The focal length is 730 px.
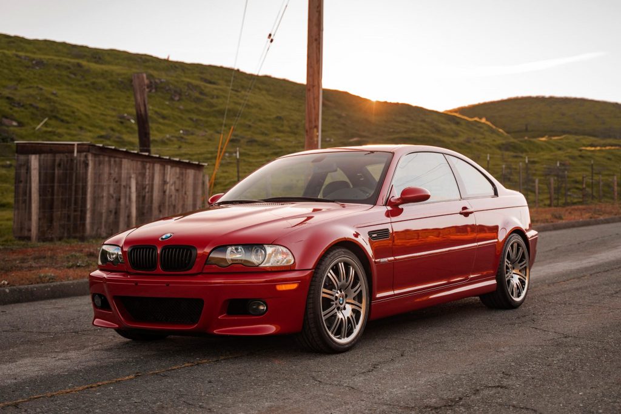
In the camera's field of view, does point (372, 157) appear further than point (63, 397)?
Yes

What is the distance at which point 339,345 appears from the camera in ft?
16.6

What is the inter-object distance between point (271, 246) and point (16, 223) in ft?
36.6

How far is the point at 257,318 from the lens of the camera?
4781mm

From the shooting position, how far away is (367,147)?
6609mm

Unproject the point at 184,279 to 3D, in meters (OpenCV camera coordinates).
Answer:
(-0.84, 0.48, 4.82)

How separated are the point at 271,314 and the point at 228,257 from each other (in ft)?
1.53

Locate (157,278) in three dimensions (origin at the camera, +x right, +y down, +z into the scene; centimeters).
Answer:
(-104, 49, 493)

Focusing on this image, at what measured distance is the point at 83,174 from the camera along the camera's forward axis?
49.4 ft

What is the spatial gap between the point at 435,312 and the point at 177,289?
9.74ft

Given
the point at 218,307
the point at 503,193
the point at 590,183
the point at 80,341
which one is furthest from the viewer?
the point at 590,183

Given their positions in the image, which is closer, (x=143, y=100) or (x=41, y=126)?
(x=143, y=100)

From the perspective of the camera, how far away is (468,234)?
6.49m

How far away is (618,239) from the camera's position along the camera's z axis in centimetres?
1452

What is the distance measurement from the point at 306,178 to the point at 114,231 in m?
10.1

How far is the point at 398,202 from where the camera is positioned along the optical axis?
5758 millimetres

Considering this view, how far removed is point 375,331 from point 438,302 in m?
0.63

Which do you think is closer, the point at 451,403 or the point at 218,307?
the point at 451,403

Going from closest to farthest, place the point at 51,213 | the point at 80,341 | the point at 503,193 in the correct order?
the point at 80,341 < the point at 503,193 < the point at 51,213

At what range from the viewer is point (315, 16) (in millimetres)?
13234

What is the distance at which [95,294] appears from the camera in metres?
5.46

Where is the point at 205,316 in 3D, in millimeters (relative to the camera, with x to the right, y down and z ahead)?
(-693, 719, 4777)

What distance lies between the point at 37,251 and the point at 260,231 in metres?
8.52
